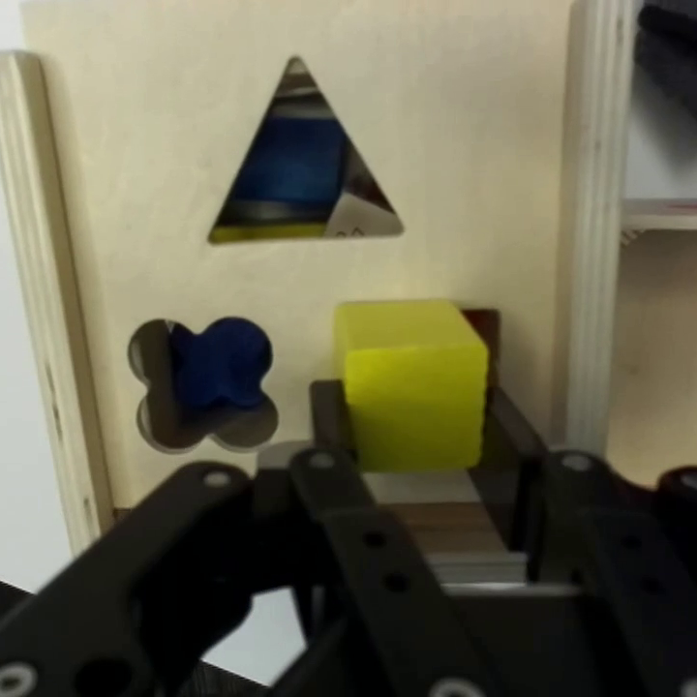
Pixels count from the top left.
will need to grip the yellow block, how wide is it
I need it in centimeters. 3
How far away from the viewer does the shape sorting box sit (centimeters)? 16
